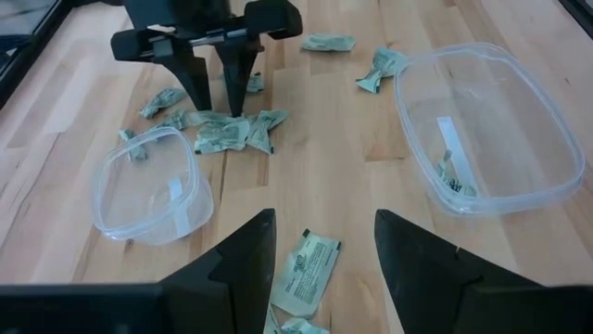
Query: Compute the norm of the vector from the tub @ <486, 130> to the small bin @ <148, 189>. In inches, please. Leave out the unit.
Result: 12.5
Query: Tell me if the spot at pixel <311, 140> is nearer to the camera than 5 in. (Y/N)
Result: N
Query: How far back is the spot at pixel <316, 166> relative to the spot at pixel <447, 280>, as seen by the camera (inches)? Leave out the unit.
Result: 8.2
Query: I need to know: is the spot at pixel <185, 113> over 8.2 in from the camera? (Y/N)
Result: Y
